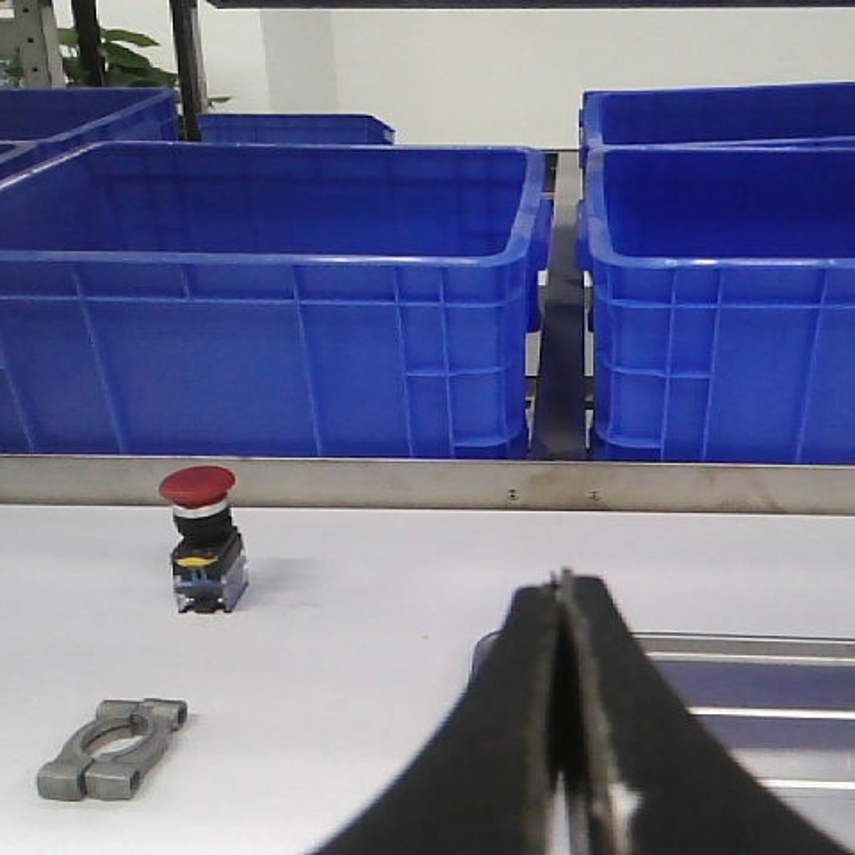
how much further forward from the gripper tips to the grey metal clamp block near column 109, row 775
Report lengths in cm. approx. 18.5 cm
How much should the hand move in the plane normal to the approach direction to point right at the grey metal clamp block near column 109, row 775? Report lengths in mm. left: 181 mm; down: 195 mm
